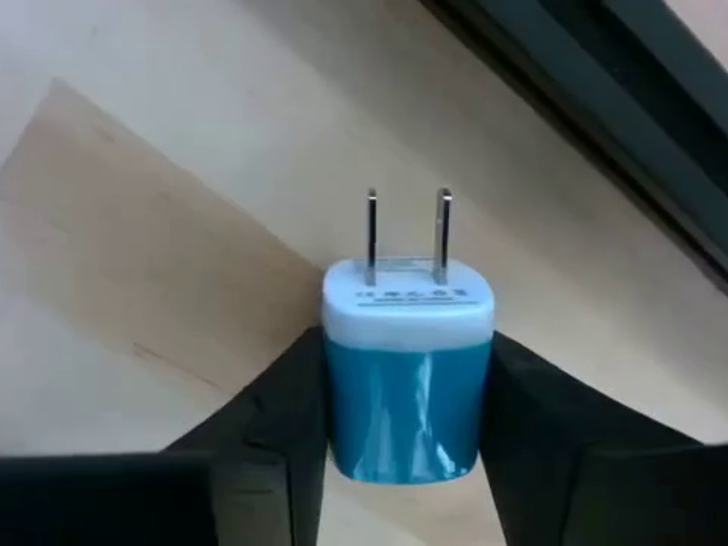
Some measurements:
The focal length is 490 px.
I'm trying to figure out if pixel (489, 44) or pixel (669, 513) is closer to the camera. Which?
Pixel (669, 513)
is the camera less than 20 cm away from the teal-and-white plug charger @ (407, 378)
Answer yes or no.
Yes
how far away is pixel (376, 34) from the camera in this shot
9.4 cm
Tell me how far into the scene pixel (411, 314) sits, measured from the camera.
8.4 cm
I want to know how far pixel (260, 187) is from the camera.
10.2 cm
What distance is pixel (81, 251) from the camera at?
10.4 cm
